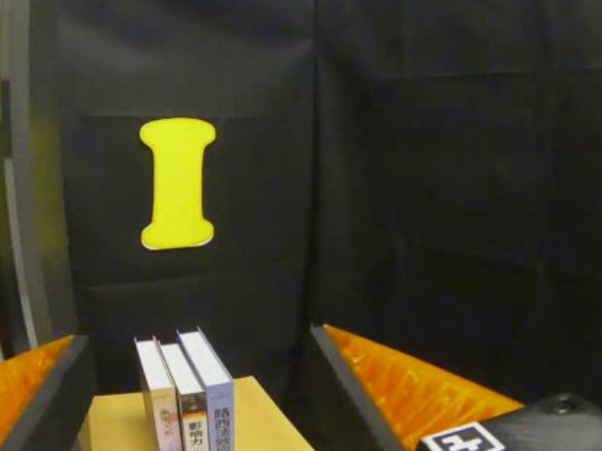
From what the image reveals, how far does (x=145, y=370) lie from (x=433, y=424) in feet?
1.930

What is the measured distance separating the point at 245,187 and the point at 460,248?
1.688 ft

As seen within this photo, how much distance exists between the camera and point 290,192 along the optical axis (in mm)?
1142

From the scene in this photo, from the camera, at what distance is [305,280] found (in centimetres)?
123.3

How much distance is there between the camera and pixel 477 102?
808 mm

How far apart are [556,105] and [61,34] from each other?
97.3cm

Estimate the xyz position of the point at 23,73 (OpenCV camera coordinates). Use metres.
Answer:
(-0.205, -0.124, 0.284)

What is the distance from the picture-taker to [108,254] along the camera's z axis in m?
0.974

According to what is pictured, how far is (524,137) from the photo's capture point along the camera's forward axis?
2.474ft

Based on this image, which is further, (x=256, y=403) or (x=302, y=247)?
(x=302, y=247)

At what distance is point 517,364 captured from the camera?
81.1 centimetres

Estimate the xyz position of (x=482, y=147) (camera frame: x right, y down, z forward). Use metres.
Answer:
(0.347, -0.147, 0.822)

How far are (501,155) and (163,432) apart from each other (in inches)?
29.39

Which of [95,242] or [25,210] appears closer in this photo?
[25,210]

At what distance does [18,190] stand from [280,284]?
3.106 feet

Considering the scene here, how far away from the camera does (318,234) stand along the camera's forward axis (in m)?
1.176

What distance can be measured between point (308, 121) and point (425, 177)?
1.151ft

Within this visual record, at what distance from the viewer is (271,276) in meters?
1.188

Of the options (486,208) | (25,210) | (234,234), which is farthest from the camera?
(234,234)

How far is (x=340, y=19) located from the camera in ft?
3.293

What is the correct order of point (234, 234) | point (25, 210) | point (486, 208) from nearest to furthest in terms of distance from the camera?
point (25, 210) < point (486, 208) < point (234, 234)

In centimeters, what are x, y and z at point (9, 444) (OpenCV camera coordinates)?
(-5.9, 6.1, 8.0)

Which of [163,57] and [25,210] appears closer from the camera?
[25,210]
